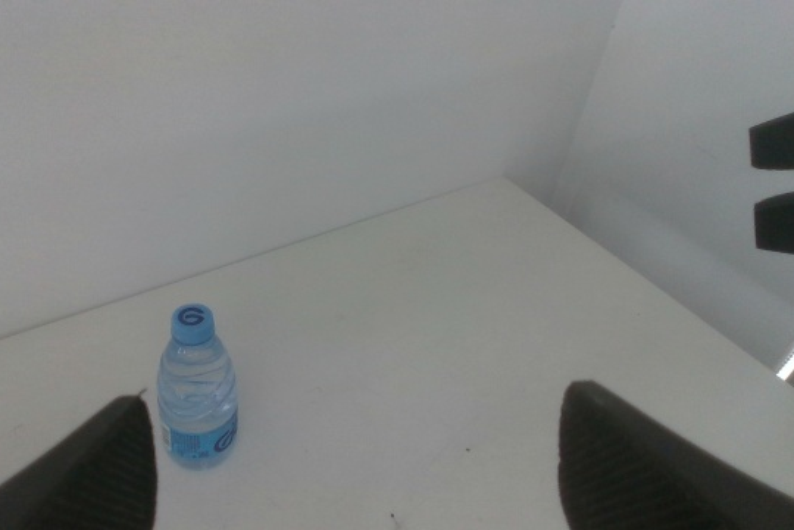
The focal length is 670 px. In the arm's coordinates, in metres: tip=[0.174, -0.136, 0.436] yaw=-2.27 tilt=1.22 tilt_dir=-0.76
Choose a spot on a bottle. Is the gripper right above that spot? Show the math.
Bottle: pixel (197, 398)
Where the gripper would land: below the image
Offset right in the image: about -0.072 m
Offset up in the image: about 0.261 m
Image right, in the arm's axes = (cos(yaw), sin(yaw)) = (cos(-2.27), sin(-2.27)) = (-0.644, -0.765)
Image up, in the arm's axes = (-sin(yaw), cos(yaw)) = (0.765, -0.644)
Move = offset right * image right + offset up * image up = -0.072 * (-0.644, -0.765) + 0.261 * (0.765, -0.644) = (0.246, -0.113) m
Goal = tip + move = (0.174, -0.136) + (0.246, -0.113) = (0.420, -0.249) m
Length of the move = sqrt(0.246^2 + (-0.113)^2) = 0.271 m
Lined up (within 0.02 m)? 0.271 >= 0.02, so no
